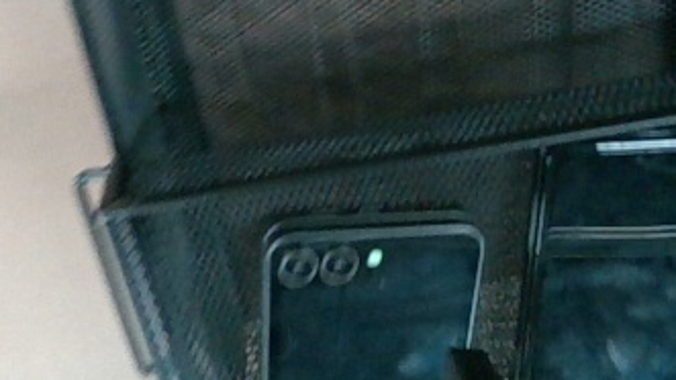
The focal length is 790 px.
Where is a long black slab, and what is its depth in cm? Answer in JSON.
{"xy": [642, 293], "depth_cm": 26.8}
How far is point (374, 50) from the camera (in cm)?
37.5
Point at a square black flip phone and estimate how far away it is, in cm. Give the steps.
Location: (376, 313)
Endpoints: (264, 324), (474, 311)
Apparent size = √((474 - 264)² + (324 - 311)²) = 210 px
True size ≈ 7.1 cm
Depth = focal length × true size / apparent size = 790 × 7.1 / 210 = 26.7 cm
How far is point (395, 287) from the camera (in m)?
0.26
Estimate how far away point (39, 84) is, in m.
0.38
